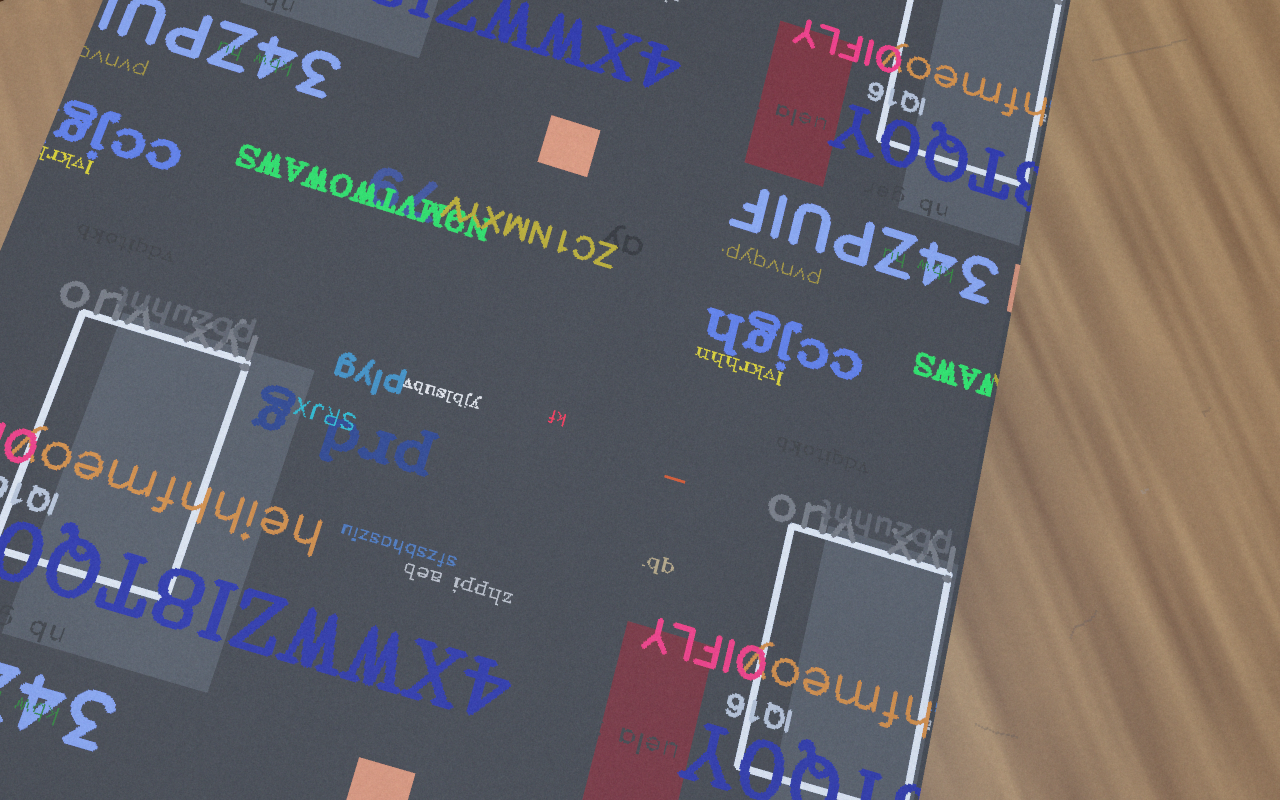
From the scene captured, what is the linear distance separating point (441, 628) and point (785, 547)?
0.170ft

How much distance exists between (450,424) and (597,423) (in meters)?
0.022

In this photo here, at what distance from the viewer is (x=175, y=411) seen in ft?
1.141

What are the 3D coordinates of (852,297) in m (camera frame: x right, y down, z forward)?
(0.032, -0.016, 0.377)

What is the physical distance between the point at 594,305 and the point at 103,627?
8.7 cm

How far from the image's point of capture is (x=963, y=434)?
0.371 m

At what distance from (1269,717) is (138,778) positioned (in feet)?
0.581

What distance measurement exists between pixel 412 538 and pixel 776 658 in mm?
54

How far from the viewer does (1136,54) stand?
0.438 meters

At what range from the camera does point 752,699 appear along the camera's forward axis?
0.347 m

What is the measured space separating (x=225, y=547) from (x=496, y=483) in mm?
39

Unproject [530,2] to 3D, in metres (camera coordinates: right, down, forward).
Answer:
(-0.017, -0.062, 0.388)

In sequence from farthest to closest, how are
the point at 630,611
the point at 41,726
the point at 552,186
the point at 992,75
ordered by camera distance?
the point at 992,75 > the point at 552,186 > the point at 630,611 > the point at 41,726

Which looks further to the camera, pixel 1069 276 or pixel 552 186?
pixel 1069 276

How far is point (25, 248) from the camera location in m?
0.354

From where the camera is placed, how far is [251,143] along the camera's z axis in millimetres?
368

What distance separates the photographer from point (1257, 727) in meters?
0.388

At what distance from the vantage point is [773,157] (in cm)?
38.5

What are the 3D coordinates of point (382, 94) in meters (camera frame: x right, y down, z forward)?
(-0.039, -0.046, 0.376)

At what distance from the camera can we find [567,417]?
35.9cm

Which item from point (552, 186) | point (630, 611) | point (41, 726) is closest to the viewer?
point (41, 726)

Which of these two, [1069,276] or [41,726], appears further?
[1069,276]
